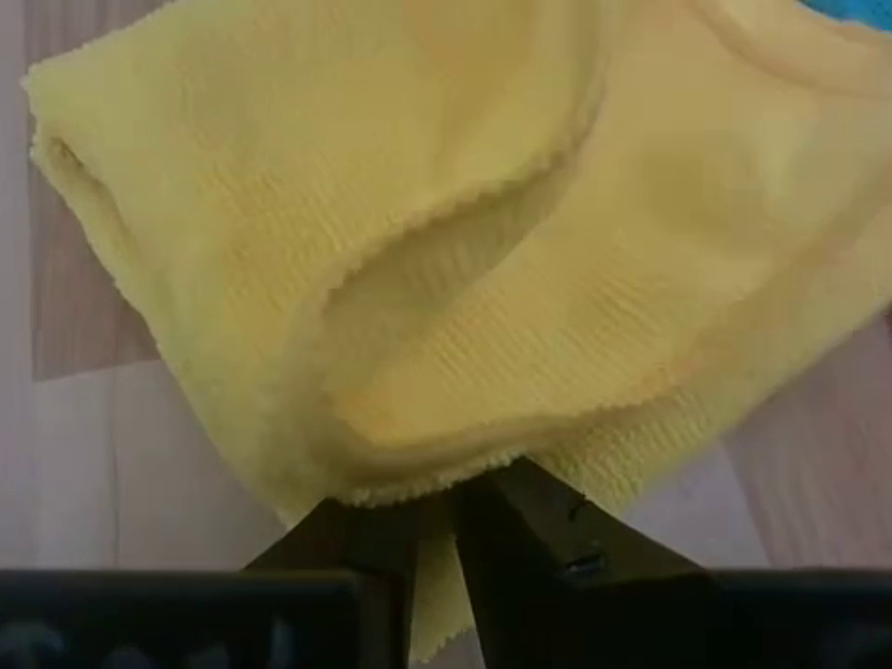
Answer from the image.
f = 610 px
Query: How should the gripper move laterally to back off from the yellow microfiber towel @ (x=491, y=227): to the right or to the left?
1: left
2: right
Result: 1: left
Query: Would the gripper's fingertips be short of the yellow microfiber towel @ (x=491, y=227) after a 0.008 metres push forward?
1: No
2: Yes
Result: 2: Yes
